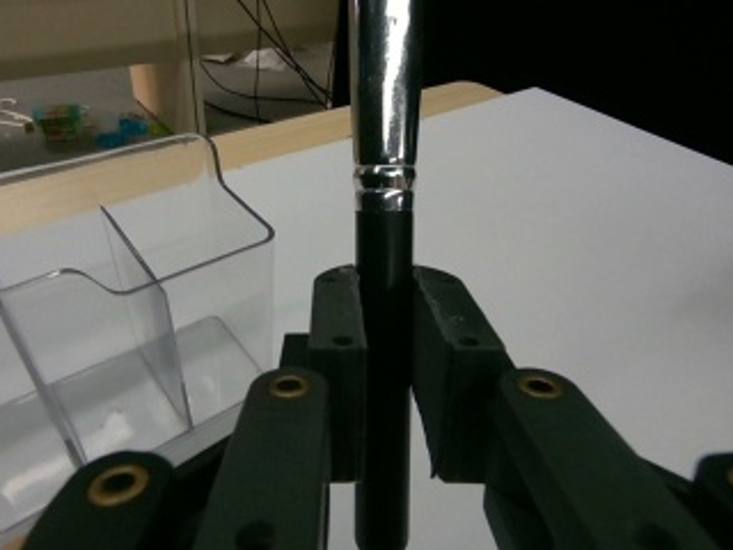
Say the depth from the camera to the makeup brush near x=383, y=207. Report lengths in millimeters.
That's 94 millimeters.

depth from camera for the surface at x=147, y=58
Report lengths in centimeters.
Approximately 146.8 centimeters.

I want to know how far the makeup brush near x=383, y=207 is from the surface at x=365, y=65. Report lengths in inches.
I get 1.0 inches.

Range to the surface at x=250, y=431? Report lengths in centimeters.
Maybe 6.0 centimeters.

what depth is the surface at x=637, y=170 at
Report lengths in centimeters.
Around 44.8 centimeters.

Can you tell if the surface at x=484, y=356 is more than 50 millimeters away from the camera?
Yes

